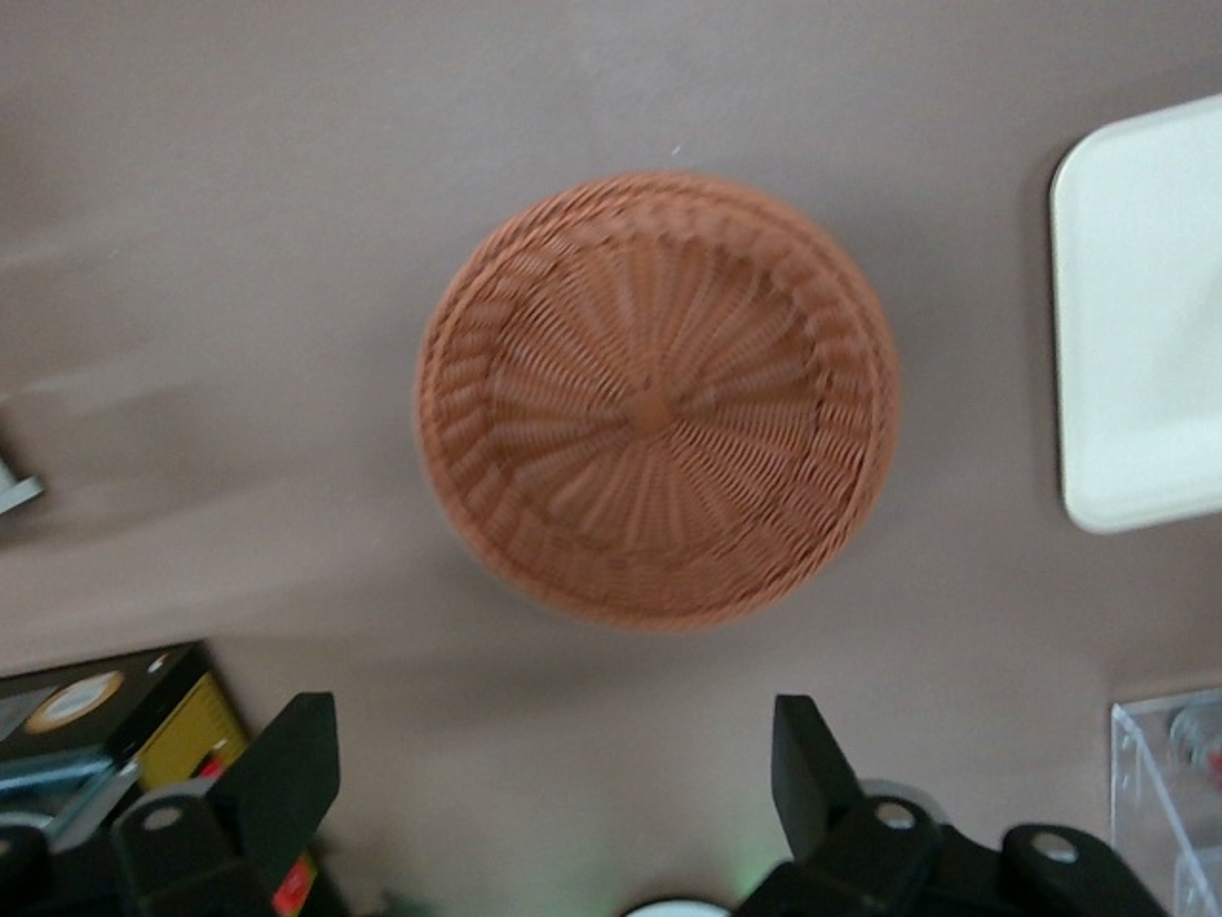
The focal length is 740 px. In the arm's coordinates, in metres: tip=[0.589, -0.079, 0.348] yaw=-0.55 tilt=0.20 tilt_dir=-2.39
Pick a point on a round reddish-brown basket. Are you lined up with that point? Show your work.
Round reddish-brown basket: pixel (659, 381)
Where the gripper would land: (620, 365)
Error right in the image: about 0.027 m
Error up in the image: about -0.011 m
Image right, in the arm's axes = (cos(yaw), sin(yaw)) = (cos(-0.55), sin(-0.55)) = (0.853, -0.523)
Image up, in the arm's axes = (-sin(yaw), cos(yaw)) = (0.523, 0.853)
Move = error right * image right + error up * image up = 0.027 * (0.853, -0.523) + (-0.011) * (0.523, 0.853) = (0.017, -0.024) m
Goal = tip + move = (0.589, -0.079) + (0.017, -0.024) = (0.606, -0.103) m
Length of the move = sqrt(0.017^2 + (-0.024)^2) = 0.029 m
Lined up (within 0.02 m)? 0.029 >= 0.02, so no
